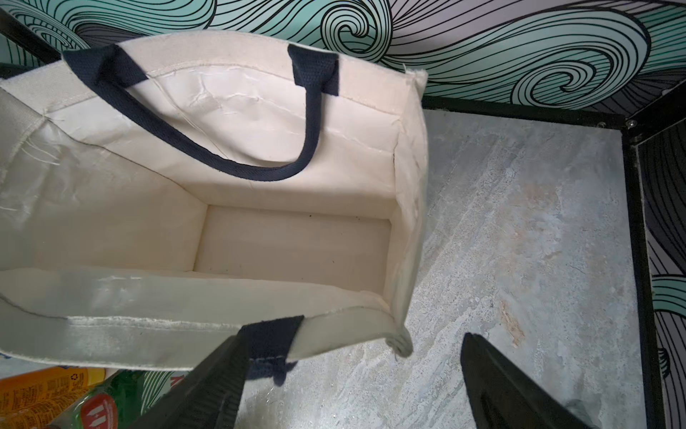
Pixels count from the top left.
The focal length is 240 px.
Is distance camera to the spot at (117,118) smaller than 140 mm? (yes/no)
No.
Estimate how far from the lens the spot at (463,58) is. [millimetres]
376
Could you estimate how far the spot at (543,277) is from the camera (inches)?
13.0
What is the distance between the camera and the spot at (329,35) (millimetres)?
394
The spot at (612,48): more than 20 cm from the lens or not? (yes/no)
Yes.
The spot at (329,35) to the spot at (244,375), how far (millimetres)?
446
